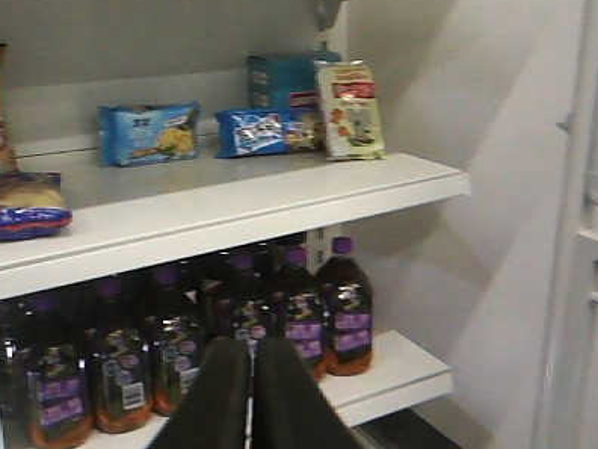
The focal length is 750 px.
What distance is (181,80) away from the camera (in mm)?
1180

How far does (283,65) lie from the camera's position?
1159 millimetres

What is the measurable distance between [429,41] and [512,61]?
7.34 inches

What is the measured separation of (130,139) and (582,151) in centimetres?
62.2

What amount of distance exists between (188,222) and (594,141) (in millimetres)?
435

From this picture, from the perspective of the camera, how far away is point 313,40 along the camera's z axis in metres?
1.296

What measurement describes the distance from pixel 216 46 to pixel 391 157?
33.7 cm

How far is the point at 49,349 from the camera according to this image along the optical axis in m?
0.904

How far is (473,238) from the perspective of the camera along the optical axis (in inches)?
52.33

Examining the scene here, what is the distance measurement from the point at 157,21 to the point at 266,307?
0.470 meters

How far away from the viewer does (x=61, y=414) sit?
918 mm

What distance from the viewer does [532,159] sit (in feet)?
3.899

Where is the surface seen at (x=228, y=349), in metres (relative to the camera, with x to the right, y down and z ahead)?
(-0.011, 0.019, 0.111)

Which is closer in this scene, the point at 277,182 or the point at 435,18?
the point at 277,182

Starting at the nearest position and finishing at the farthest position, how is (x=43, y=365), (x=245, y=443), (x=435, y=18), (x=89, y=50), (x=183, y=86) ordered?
(x=245, y=443) → (x=43, y=365) → (x=89, y=50) → (x=183, y=86) → (x=435, y=18)

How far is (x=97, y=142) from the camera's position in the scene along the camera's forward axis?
113.1cm

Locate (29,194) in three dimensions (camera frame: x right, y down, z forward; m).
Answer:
(-0.310, -0.034, 0.843)

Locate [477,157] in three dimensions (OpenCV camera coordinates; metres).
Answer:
(0.300, -0.112, 1.284)

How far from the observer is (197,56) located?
118.3 centimetres

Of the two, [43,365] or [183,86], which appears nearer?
[43,365]

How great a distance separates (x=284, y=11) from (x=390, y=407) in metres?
0.660

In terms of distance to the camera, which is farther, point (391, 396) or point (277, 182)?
point (391, 396)

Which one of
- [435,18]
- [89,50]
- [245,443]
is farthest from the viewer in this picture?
[435,18]
